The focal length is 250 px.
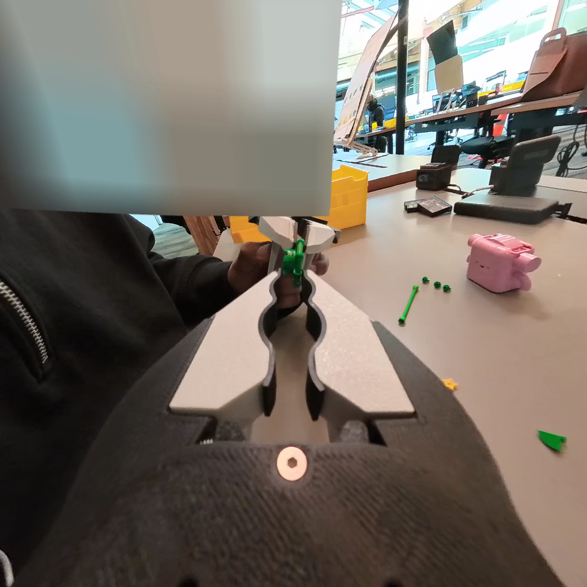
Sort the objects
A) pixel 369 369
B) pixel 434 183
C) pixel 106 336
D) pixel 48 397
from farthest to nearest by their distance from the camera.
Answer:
pixel 434 183 > pixel 106 336 > pixel 48 397 > pixel 369 369

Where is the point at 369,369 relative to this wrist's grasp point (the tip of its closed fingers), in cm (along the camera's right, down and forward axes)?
(2.3, 3.8, -7.8)

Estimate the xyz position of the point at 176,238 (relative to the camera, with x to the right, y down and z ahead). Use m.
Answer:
(-1.711, -0.805, 3.595)

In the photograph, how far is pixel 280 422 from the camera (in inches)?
7.80

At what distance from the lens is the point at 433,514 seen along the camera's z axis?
0.043 meters

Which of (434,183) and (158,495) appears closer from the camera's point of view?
(158,495)

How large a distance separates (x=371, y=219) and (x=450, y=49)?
2.580 meters

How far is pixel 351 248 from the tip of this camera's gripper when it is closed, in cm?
32.0

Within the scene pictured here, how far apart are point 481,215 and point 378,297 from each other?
29.2 cm

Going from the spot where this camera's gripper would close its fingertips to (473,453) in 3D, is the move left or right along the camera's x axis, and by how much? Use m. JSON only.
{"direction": "right", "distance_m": 0.040}

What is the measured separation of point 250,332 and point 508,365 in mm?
221

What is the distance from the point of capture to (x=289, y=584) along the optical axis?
0.037m

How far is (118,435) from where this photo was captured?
0.190 feet

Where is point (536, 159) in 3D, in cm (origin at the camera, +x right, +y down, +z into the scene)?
(45.3, -25.1, 46.0)

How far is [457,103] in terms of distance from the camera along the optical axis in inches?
92.80

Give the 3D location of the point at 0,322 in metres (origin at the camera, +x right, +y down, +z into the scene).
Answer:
(-0.160, 0.016, 0.134)

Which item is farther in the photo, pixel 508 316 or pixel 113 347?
pixel 508 316

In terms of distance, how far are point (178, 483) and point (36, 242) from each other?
0.739 feet

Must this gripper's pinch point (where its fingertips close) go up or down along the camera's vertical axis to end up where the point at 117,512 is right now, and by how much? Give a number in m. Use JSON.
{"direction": "down", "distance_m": 0.053}

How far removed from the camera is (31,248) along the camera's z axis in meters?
0.174

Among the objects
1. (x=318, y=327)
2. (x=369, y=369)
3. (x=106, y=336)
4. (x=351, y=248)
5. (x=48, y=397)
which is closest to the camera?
(x=369, y=369)

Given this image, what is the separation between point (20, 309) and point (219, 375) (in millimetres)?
155

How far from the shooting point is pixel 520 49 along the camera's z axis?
4.192 meters

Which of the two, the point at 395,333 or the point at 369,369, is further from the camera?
the point at 395,333

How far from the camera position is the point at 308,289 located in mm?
118

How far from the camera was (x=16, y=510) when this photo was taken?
0.122 metres

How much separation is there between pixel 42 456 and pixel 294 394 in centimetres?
16.2
